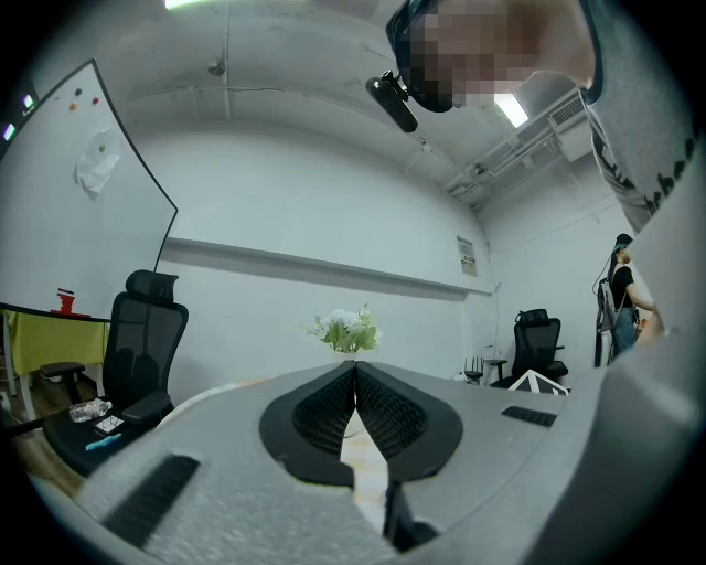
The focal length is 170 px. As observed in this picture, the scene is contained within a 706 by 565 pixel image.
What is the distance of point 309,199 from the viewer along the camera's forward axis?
1.34m

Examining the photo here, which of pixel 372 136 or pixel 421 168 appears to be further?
pixel 421 168

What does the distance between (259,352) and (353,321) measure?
111.4 centimetres

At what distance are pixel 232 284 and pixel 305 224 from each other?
74.2 centimetres

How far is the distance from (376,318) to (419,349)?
61.5cm

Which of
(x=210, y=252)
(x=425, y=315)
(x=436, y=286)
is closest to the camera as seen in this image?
(x=210, y=252)

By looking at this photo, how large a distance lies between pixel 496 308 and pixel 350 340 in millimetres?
2799

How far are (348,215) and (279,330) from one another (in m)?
1.13

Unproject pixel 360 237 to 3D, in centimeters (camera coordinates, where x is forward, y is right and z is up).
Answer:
(143.8, 6.3, 36.5)

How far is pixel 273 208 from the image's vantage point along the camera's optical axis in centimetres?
120.3

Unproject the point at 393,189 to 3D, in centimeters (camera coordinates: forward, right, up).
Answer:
(177.1, 47.1, 105.1)

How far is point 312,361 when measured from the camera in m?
1.21

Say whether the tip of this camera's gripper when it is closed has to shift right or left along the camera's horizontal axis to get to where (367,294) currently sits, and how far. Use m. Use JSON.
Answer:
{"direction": "right", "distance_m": 0.129}

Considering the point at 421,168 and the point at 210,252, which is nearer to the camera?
the point at 210,252

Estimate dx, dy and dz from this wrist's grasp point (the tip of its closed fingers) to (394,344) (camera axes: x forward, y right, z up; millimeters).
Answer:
(1380, 386, -576)

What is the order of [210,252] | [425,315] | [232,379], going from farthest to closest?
[425,315] > [210,252] > [232,379]

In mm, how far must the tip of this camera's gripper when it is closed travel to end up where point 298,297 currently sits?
1253

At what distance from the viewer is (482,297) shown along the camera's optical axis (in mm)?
2077

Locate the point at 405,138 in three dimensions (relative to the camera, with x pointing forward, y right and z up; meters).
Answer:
(1.600, 0.634, 1.704)

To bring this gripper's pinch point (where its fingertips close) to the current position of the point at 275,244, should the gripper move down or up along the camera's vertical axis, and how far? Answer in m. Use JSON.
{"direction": "up", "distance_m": 0.310}

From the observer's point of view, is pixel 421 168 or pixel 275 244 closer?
pixel 275 244

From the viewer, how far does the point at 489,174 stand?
5.653 ft

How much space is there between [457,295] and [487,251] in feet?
3.79

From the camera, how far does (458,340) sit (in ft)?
5.98

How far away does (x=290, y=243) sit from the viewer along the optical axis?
119.8 cm

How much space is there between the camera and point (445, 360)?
1.68 metres

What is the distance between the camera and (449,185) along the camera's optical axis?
6.875ft
